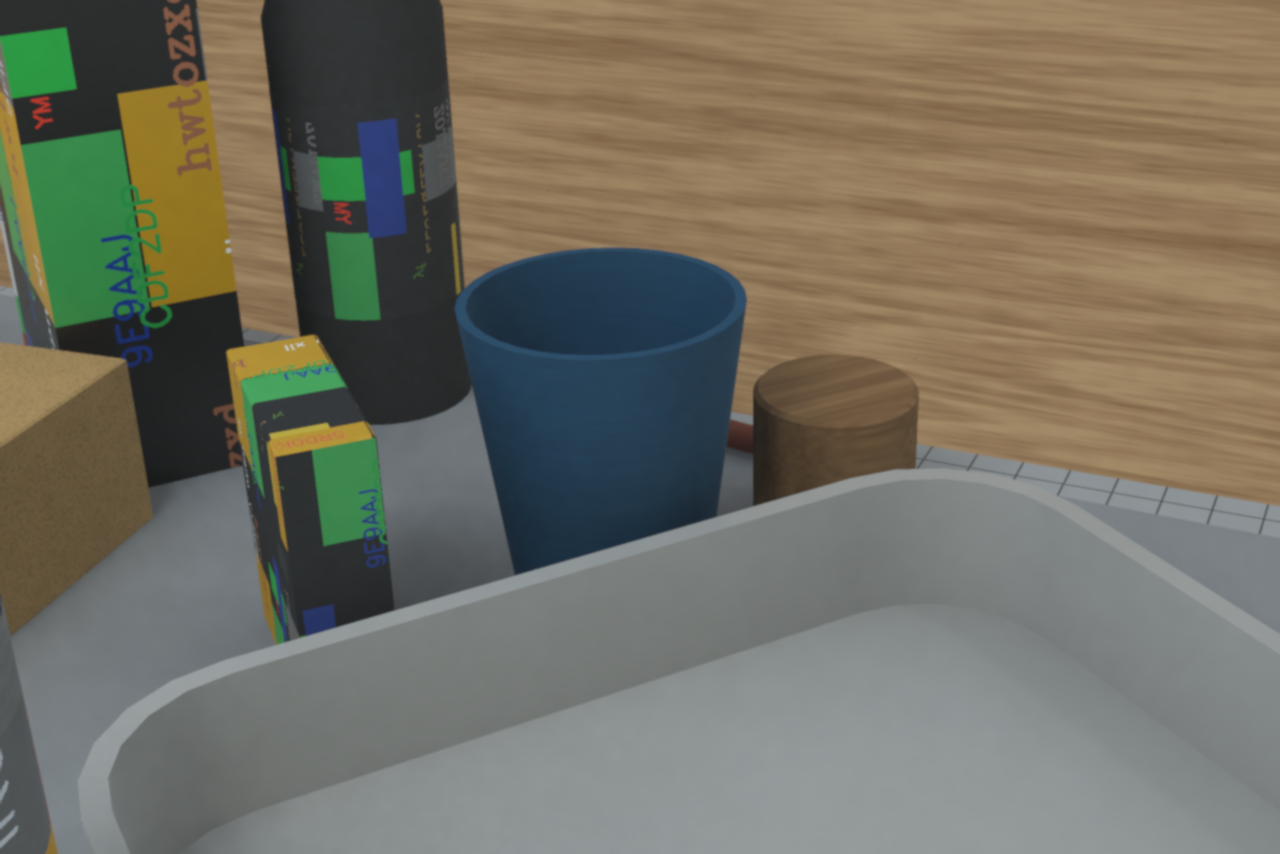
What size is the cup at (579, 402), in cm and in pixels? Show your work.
True span ~ 7.1 cm
Endpoints: (481, 425), (737, 367)
Span in the image = sqrt((737 - 481)**2 + (425 - 367)**2) = 262 px
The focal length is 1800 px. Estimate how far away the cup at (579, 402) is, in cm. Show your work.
Distance from the camera = focal length * true span / span in the image = 1800 * 7.1 / 262 = 48.8 cm
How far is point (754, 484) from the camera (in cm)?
54.5
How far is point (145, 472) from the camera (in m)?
0.567
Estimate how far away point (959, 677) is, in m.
0.478
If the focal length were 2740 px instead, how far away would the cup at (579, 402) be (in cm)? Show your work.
Distance from the camera = focal length * true span / span in the image = 2740 * 7.1 / 262 = 74.3 cm
